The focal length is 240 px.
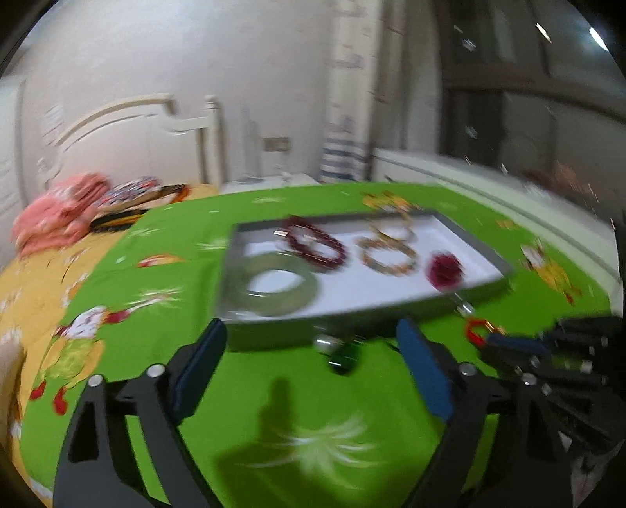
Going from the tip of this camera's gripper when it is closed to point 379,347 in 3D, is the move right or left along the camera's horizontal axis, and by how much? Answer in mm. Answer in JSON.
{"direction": "right", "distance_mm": 51}

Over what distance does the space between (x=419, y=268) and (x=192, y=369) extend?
0.798 feet

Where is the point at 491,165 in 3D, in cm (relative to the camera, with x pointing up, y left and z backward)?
(44.3, -86.8, -86.2)

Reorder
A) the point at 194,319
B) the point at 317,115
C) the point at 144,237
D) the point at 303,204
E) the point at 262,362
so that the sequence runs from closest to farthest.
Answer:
the point at 262,362 < the point at 194,319 < the point at 144,237 < the point at 303,204 < the point at 317,115

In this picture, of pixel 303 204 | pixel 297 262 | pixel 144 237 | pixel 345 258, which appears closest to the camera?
pixel 297 262

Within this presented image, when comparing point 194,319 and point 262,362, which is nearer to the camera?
point 262,362

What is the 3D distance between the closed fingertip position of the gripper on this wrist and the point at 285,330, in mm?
39

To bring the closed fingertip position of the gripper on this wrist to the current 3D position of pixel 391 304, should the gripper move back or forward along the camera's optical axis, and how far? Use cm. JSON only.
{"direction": "forward", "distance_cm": 3.3}

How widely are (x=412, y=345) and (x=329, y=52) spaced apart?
5.542 ft

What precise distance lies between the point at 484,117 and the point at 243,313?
1.259 meters

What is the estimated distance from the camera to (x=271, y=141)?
134.7 centimetres

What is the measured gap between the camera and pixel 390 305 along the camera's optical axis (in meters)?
0.163

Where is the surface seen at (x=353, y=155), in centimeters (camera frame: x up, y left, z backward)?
(51.0, -20.7, -113.0)

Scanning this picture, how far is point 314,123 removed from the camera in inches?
53.25

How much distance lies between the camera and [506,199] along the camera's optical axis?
0.419 meters

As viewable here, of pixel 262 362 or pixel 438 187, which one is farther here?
pixel 438 187

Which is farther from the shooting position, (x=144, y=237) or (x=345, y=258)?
(x=144, y=237)

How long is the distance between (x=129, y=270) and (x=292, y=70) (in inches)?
57.66

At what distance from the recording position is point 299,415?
0.405 feet

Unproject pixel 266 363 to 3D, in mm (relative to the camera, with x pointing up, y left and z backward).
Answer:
(-75, 32, -158)

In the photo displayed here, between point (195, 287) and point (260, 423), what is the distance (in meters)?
0.160

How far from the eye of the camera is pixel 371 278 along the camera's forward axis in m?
0.239

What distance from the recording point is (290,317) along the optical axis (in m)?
0.157

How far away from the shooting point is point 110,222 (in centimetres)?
82.4

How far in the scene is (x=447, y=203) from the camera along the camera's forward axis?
47.7 cm

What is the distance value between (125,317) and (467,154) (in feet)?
4.561

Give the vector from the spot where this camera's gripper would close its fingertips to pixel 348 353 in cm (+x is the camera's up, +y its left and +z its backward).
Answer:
(-3.4, -2.6, -3.2)
